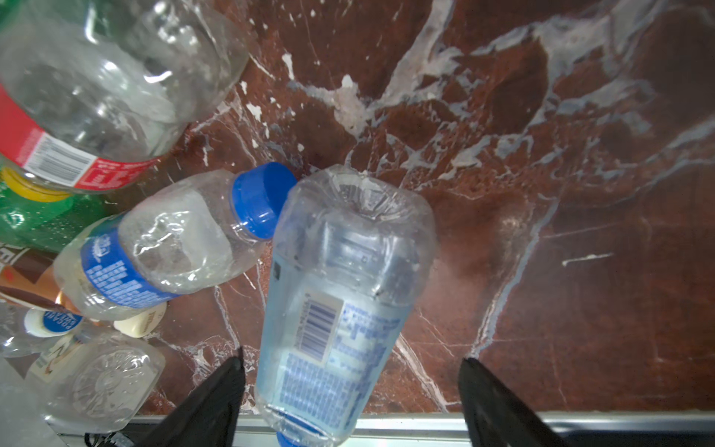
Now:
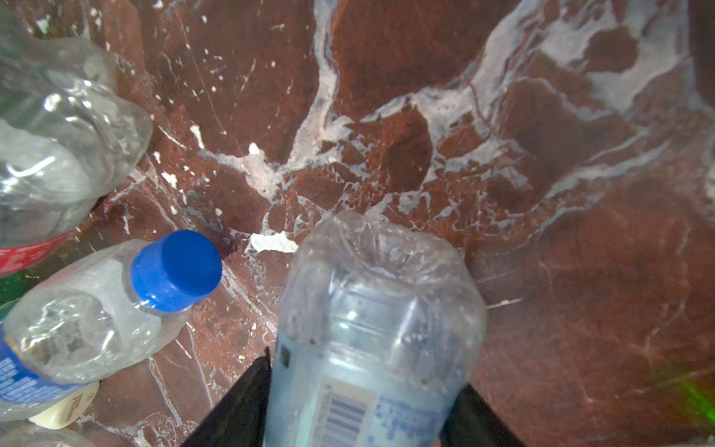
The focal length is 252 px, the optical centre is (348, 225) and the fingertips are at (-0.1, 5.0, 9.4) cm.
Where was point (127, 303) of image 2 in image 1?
[225, 224]
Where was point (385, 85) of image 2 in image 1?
[507, 12]
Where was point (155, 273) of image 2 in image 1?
[257, 197]
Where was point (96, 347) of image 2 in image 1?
[196, 261]
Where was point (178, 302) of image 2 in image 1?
[271, 228]
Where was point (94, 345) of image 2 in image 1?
[194, 259]
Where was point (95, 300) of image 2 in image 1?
[200, 217]
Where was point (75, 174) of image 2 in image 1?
[184, 92]
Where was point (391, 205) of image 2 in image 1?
[487, 148]
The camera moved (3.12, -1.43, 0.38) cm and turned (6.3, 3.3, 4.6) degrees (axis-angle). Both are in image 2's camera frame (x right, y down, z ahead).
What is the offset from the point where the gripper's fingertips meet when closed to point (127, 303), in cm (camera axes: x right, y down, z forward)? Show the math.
Same point in image 1: (225, 224)
Lens distortion: small
Corrected for the turn = (225, 224) rotated by (-6.3, -3.3, -4.6) degrees = (207, 263)
Parallax in x = 207 − 127 = 80 px
Pixels from centre = 207 − 348 = -141 px
Depth = (focal length × move right − pixels from centre × move ahead) ÷ parallax = (252 × 3.12 − (-141) × 0.38) ÷ 80 = (786.24 − (-53.58)) ÷ 80 = 839.82 ÷ 80 = 10.5 cm
Right of the camera ≈ -9.2 cm
Down from the camera ≈ 3.0 cm
Offset = (right, down, depth) − fingertips = (-9.2, 3.0, 10.5) − (-0.1, 5.0, 9.4) = (-9.1, -2.0, 1.1) cm
Between the fingers? no
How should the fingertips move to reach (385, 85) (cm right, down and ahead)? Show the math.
Same point in image 1: (507, 12)
Lens distortion: small
Corrected for the turn = (507, 12) rotated by (-6.3, -3.3, -4.6) degrees = (461, 51)
Parallax in x = 461 − 385 = 76 px
Pixels from centre = 461 − 348 = 113 px
Depth = (focal length × move right − pixels from centre × move ahead) ÷ parallax = (252 × 3.12 − 113 × 0.38) ÷ 76 = (786.24 − 42.94) ÷ 76 = 743.3 ÷ 76 = 9.8 cm
Right of the camera ≈ 1.4 cm
Down from the camera ≈ -5.1 cm
Offset = (right, down, depth) − fingertips = (1.4, -5.1, 9.8) − (-0.1, 5.0, 9.4) = (1.5, -10.1, 0.4) cm
Between the fingers? no
